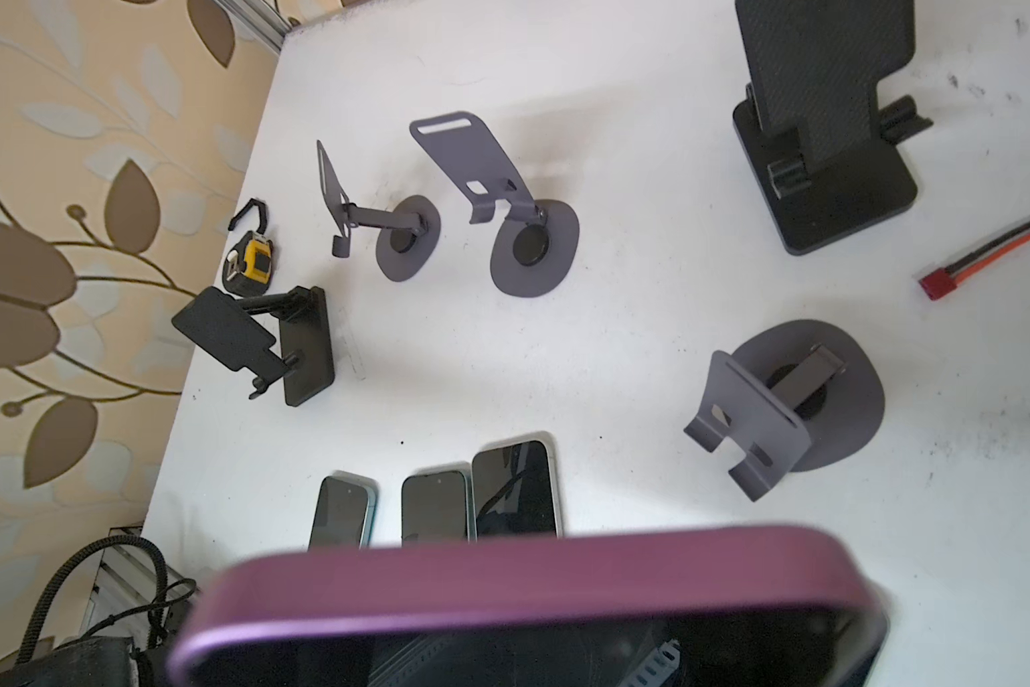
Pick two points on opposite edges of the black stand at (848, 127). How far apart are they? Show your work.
Real size: about 11.5 cm
Edge pixels: (735, 127), (927, 127)
Size in the image = 927 - 735 = 192 px
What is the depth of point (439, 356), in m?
0.41
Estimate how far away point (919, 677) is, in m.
0.22
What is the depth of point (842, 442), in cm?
25.4
